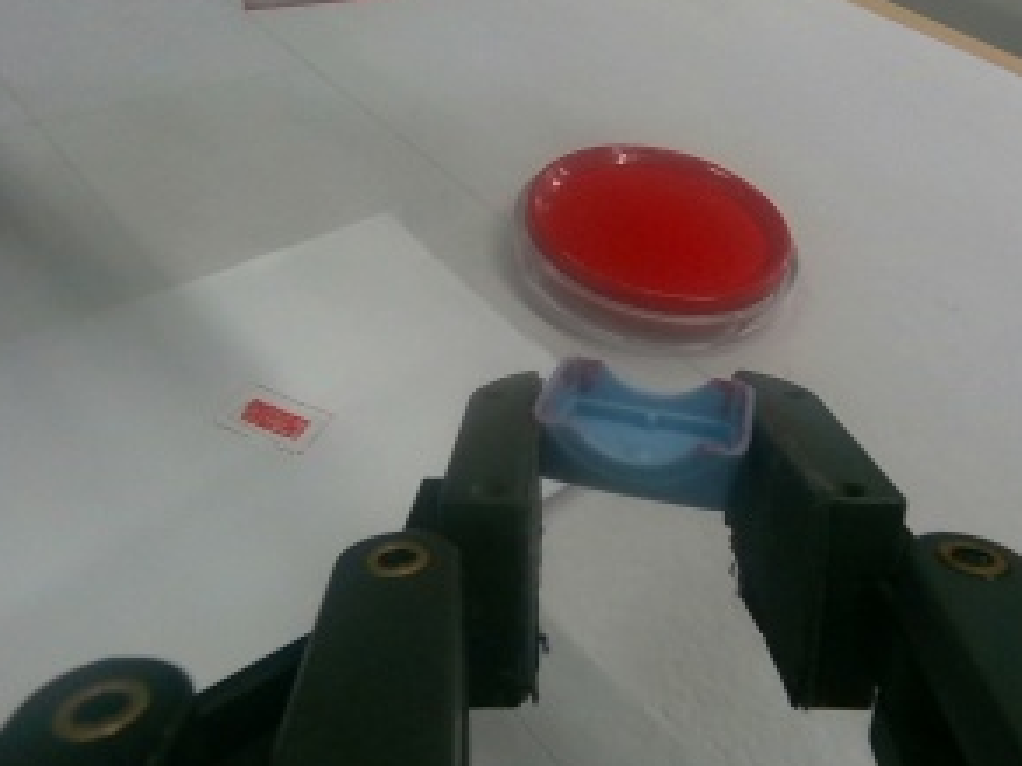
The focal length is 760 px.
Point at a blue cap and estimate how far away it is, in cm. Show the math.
Pixel: (645, 435)
Edges: (538, 418), (746, 448)
Size in pixels = sqrt((746 - 538)^2 + (448 - 418)^2) = 210 px
Real size ≈ 2.2 cm
Depth = focal length * real size / size in pixels = 760 * 2.2 / 210 = 8.0 cm
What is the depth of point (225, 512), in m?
0.147
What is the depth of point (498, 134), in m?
0.263
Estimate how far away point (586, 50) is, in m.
0.321
